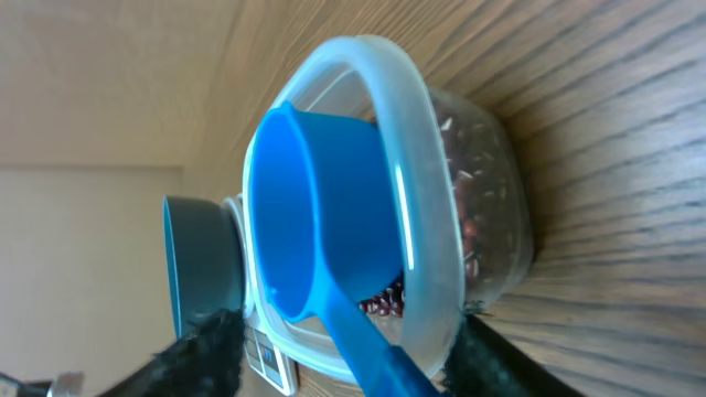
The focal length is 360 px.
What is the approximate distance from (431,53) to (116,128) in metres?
0.86

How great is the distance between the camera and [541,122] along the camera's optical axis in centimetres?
13.4

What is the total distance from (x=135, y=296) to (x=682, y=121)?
126.8 centimetres

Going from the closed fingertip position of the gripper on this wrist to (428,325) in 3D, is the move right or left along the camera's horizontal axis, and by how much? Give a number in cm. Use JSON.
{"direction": "right", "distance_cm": 2.0}

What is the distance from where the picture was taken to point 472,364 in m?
0.08

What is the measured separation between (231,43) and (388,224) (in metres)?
0.50

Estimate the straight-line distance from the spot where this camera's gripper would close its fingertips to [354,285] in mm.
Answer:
25

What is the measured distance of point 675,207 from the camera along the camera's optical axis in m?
0.10

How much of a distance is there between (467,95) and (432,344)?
11.5 cm

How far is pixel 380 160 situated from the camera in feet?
0.41

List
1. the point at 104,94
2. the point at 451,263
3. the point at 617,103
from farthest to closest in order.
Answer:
the point at 104,94
the point at 617,103
the point at 451,263

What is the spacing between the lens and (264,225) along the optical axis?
171 millimetres

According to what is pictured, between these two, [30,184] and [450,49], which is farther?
[30,184]

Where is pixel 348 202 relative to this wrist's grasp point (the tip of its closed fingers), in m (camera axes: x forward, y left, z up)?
(0.020, 0.000, 0.033)

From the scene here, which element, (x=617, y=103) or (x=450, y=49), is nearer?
(x=617, y=103)

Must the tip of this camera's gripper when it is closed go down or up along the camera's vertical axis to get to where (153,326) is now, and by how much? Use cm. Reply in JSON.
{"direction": "down", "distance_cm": 36.4}

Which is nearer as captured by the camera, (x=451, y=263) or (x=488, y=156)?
(x=451, y=263)

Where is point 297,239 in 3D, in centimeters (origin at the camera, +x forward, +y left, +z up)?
(17.1, 2.5, -2.0)

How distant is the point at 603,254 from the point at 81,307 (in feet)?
4.12

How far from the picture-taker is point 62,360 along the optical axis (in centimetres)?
96.6

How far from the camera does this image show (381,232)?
0.12 metres

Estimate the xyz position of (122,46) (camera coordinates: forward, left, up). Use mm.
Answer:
(537, 344, 228)

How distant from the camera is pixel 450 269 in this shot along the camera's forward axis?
87 mm

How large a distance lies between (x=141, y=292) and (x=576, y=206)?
4.049ft

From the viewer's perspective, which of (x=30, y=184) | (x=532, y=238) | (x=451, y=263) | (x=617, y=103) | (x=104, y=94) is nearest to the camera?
(x=451, y=263)

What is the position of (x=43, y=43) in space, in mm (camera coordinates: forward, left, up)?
(508, 439, 220)

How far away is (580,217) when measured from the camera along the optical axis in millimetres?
123
